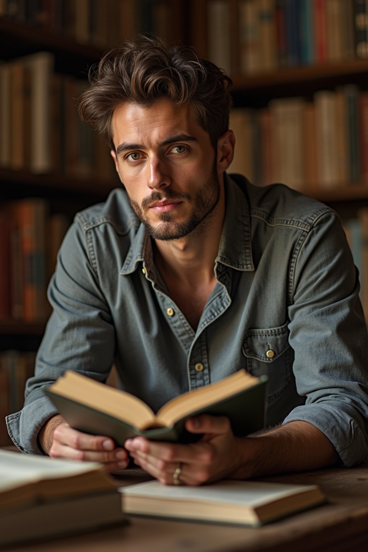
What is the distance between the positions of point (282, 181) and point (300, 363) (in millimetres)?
1308

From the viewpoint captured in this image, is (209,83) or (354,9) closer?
(209,83)

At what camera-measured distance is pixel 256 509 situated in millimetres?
732

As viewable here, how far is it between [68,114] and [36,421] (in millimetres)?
1331

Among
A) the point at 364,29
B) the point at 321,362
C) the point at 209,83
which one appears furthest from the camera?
the point at 364,29

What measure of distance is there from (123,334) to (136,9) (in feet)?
5.04

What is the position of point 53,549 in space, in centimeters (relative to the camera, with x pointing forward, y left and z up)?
(66, 12, -26)

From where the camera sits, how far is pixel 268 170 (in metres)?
2.50

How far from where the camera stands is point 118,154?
141 centimetres

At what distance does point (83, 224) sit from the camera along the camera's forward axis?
1.54 metres

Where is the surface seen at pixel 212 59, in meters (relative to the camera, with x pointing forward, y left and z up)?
(2.54, -0.10, 0.78)

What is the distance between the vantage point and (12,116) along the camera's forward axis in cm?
214

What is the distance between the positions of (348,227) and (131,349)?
3.74ft

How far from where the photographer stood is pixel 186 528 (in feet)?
2.39

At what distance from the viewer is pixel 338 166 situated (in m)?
2.38

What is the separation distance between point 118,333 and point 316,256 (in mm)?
438

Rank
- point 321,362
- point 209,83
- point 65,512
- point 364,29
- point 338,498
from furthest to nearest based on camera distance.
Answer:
point 364,29 > point 209,83 > point 321,362 > point 338,498 > point 65,512

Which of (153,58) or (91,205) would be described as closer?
(153,58)

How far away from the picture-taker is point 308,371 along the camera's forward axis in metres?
1.25

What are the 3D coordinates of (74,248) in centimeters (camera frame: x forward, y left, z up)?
(153, 24, 6)

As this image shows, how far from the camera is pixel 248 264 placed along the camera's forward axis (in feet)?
4.72

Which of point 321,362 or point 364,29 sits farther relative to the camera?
point 364,29

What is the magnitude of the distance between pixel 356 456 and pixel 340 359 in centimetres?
18
